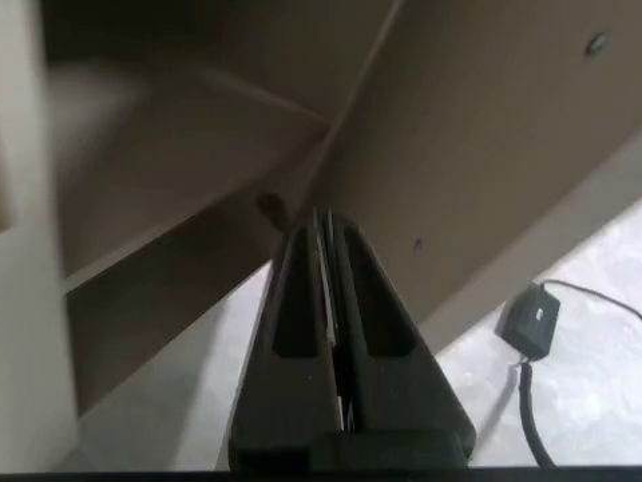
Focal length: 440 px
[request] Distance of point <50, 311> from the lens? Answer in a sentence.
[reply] The depth is 271 millimeters.
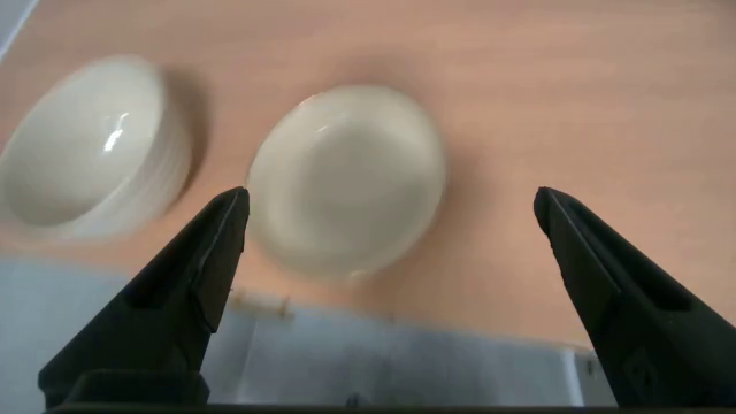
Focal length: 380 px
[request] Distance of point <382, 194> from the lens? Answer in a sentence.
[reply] The depth is 261 millimeters.
